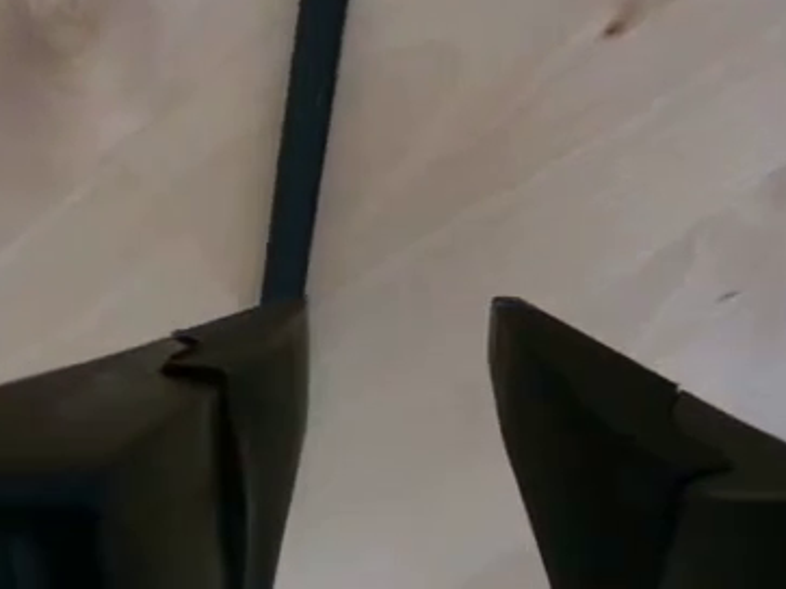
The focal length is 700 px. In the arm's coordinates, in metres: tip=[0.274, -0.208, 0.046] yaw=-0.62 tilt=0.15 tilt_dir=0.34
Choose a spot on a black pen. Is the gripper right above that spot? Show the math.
Black pen: at (306, 113)
Going straight down, the gripper lands at: (339, 239)
Offset right in the image ≈ -0.008 m
Offset up in the image ≈ 0.029 m
Image right, in the arm's axes = (cos(yaw), sin(yaw)) = (cos(-0.62), sin(-0.62)) = (0.814, -0.581)
Image up, in the arm's axes = (-sin(yaw), cos(yaw)) = (0.581, 0.814)
Move = offset right × image right + offset up × image up = -0.008 × (0.814, -0.581) + 0.029 × (0.581, 0.814) = (0.010, 0.028) m
New position = tip + move = (0.274, -0.208) + (0.010, 0.028) = (0.284, -0.180) m
Length of the move = √(0.010² + 0.028²) = 0.030 m
Lined up (within 0.02 m)? 0.030 ≥ 0.02, so no
